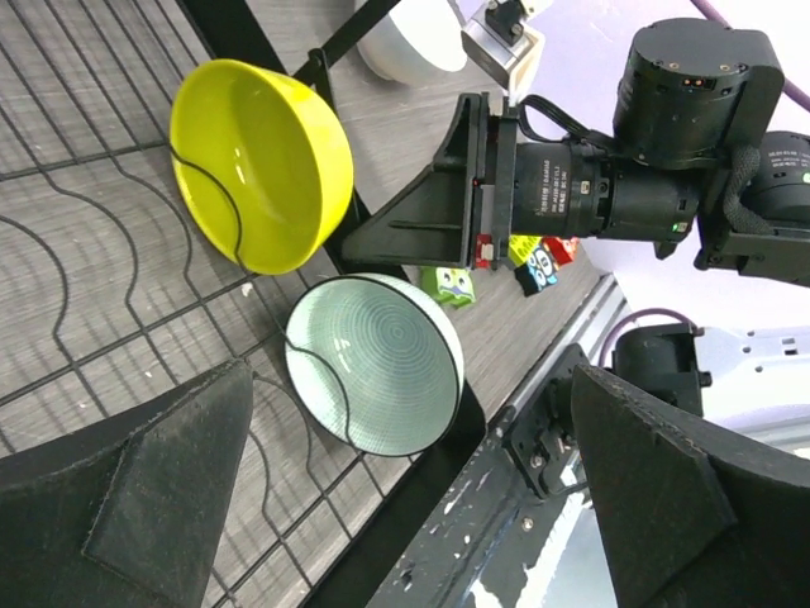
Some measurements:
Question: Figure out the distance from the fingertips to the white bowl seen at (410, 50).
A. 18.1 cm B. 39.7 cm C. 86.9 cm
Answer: B

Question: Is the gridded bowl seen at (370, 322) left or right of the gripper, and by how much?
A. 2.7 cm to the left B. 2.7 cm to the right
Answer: A

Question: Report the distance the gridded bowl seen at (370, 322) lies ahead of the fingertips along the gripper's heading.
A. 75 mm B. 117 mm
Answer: B

